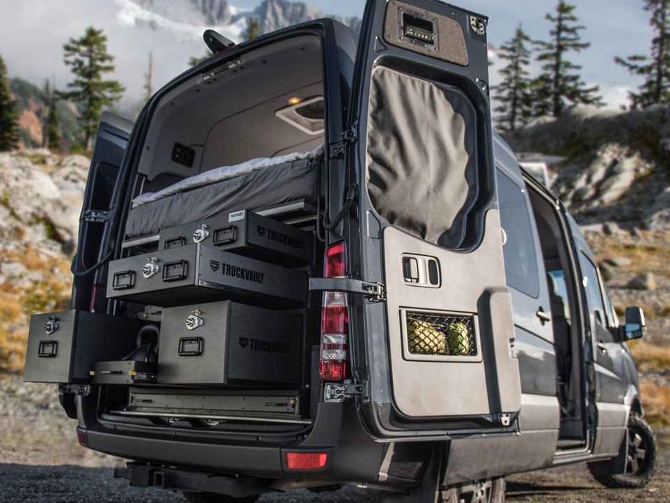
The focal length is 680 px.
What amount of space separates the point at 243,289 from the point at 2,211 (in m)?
19.1

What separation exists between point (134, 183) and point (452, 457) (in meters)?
2.71

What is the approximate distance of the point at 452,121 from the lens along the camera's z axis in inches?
136

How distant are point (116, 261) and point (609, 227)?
28.6 meters

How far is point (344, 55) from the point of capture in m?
3.30

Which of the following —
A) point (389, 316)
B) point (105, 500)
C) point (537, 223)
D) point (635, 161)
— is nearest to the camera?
point (389, 316)

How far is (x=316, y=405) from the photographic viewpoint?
10.1ft

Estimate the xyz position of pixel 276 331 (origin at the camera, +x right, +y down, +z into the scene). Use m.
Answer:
(-0.28, 0.38, 3.23)

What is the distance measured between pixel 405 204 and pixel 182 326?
3.92 ft

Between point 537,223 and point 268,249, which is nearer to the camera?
point 268,249

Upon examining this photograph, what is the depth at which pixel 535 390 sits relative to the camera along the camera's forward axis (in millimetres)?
3944

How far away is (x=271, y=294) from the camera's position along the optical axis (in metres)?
3.26

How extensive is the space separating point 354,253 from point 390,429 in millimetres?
732

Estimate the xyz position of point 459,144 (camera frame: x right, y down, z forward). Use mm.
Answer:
(630, -544, 3466)

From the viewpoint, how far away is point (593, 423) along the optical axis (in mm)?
5035

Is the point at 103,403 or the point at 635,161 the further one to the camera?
the point at 635,161

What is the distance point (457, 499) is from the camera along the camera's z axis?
10.8 ft

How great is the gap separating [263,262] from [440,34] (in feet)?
4.76

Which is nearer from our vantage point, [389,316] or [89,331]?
[389,316]

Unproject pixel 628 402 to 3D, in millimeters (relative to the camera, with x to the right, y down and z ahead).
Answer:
(2492, 1280, 5839)

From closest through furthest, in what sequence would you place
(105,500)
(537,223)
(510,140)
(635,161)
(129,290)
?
(129,290) < (105,500) < (537,223) < (635,161) < (510,140)

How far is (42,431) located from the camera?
28.7 ft

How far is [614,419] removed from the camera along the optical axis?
5424 millimetres
